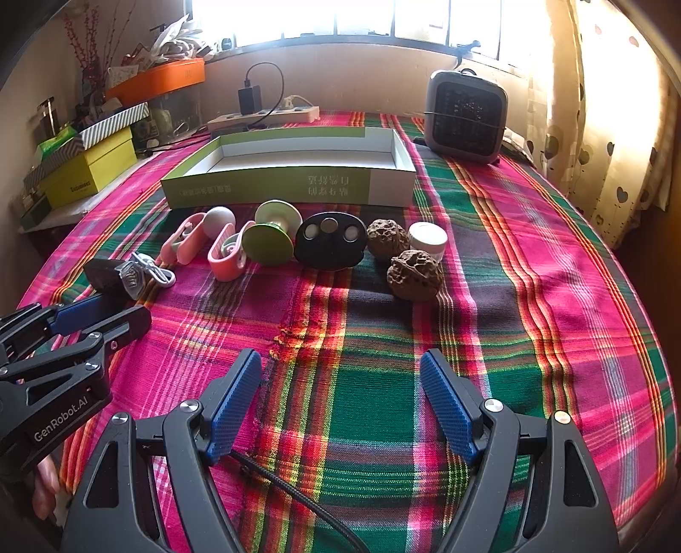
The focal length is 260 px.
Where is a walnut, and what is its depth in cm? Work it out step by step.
Location: (415, 275)
Endpoints: (415, 250), (415, 301)
Size in pixels = 301 - 250 = 51 px
Real size ~ 2.7 cm
Depth = focal length * real size / size in pixels = 260 * 2.7 / 51 = 13.8 cm
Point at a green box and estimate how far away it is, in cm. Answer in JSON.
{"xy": [280, 169], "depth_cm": 19.5}
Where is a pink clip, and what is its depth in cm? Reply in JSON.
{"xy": [228, 267], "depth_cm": 15.2}
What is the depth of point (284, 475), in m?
0.085
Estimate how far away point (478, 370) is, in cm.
11.5
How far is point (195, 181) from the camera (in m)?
0.202
